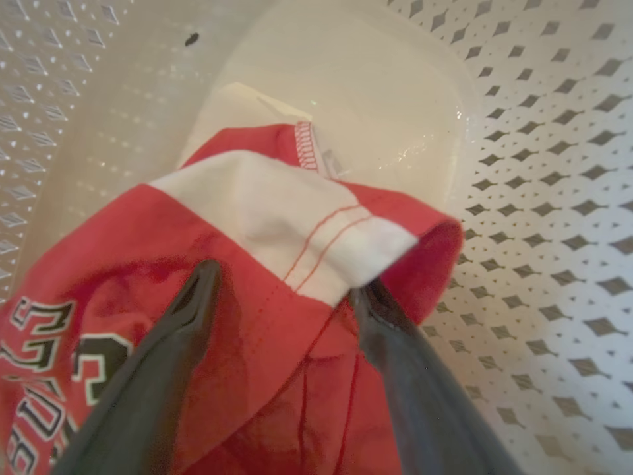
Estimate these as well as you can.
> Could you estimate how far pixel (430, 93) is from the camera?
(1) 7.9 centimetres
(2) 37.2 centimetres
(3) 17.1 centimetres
3
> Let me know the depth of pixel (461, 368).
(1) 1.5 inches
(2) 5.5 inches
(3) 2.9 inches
2
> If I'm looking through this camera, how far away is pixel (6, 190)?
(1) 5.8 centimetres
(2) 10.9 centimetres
2
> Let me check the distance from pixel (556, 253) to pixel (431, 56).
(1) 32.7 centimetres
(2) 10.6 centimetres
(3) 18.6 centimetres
2
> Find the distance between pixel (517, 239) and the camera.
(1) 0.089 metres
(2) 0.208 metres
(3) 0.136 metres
3
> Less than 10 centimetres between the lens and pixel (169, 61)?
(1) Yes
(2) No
2
